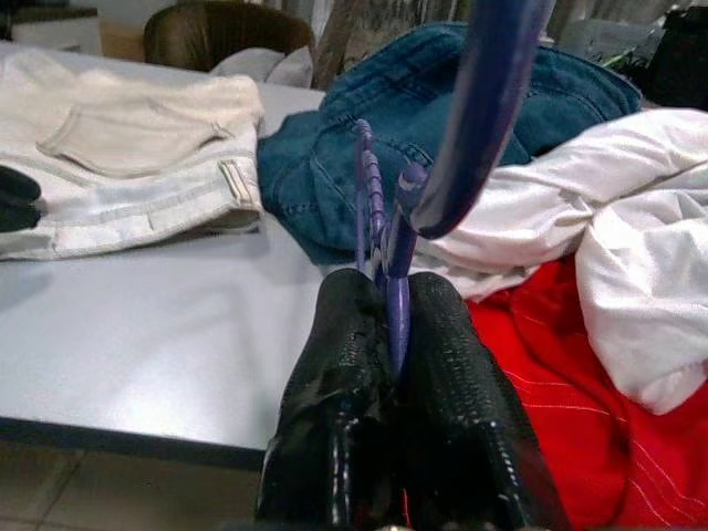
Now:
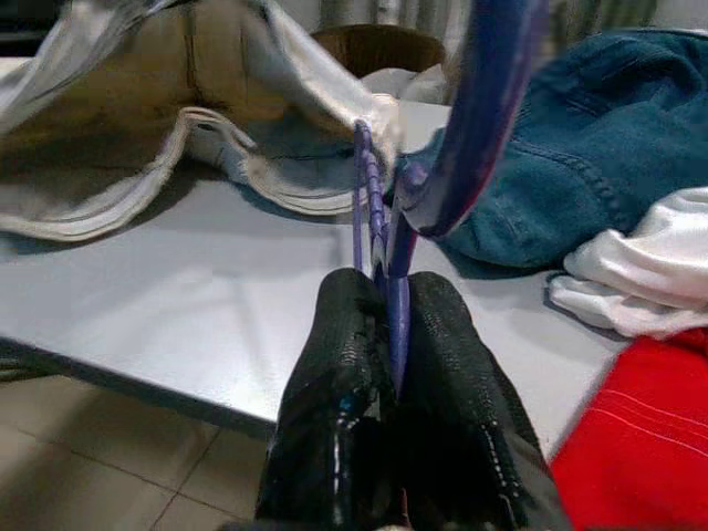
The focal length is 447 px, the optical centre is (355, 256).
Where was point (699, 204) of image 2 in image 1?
[501, 181]
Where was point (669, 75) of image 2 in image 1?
hidden
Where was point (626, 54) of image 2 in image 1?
[445, 46]
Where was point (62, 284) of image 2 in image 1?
out of view
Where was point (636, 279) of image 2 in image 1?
[456, 251]
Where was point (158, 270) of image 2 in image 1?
out of view
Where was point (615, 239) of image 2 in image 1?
hidden
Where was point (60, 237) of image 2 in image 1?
out of view
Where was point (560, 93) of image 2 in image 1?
[394, 81]
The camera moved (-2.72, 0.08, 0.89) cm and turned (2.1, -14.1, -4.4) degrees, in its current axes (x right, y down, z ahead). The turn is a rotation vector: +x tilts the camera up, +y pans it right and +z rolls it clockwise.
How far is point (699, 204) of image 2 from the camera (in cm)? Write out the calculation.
Same point in image 1: (501, 181)
Lens distortion: small
Without the rotation = (501, 181) rotated by (-2.1, 14.1, 4.4) degrees = (641, 207)
Disparity in x = 641 − 699 = -58 px
Pixels from centre = 641 − 355 = 286 px
Depth = (focal length × move right − pixels from centre × move ahead) / disparity = (447 × (-2.72) − 286 × 0.89) / (-58) = (-1215.84 − 254.54) / (-58) = -1470.38 / (-58) = 25.4 cm
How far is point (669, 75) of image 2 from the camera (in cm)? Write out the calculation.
Same point in image 1: hidden, so can't triangulate
Depth by eye ≈ 31.0 cm
